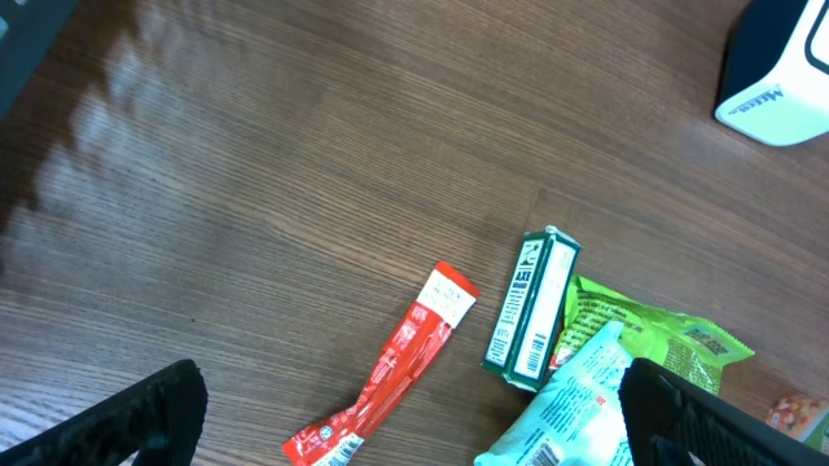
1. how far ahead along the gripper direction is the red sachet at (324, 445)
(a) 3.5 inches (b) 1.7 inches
(a) 3.5 inches
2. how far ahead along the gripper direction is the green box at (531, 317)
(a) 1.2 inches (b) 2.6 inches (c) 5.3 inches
(c) 5.3 inches
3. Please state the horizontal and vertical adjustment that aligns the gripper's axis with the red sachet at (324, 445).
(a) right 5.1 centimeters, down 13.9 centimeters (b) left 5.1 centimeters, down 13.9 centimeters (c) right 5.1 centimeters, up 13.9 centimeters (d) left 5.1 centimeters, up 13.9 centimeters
(b) left 5.1 centimeters, down 13.9 centimeters
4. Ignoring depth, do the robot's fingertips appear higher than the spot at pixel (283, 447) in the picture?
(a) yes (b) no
(a) yes
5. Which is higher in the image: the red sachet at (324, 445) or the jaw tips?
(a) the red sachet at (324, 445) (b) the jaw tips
(b) the jaw tips
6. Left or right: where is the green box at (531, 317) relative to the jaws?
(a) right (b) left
(a) right
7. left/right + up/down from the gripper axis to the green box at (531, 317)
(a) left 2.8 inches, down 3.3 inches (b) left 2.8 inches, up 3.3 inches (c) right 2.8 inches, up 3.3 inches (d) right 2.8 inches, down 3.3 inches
(d) right 2.8 inches, down 3.3 inches
